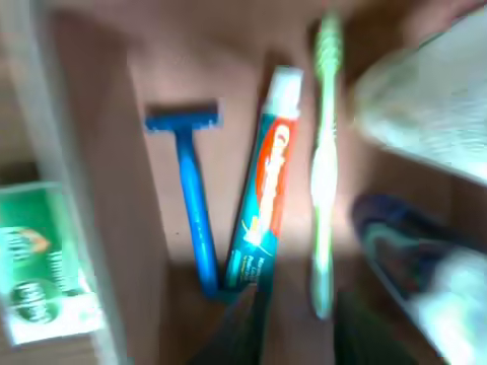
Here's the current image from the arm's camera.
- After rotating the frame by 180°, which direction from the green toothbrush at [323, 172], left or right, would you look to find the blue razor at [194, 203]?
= right
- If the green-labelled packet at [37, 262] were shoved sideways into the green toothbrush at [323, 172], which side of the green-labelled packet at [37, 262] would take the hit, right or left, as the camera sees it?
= right
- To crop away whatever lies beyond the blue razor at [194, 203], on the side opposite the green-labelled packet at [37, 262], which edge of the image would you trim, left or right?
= right
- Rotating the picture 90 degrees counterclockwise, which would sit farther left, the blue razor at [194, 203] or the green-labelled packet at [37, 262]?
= the blue razor
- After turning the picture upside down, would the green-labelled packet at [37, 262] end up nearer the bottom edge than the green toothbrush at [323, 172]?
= no
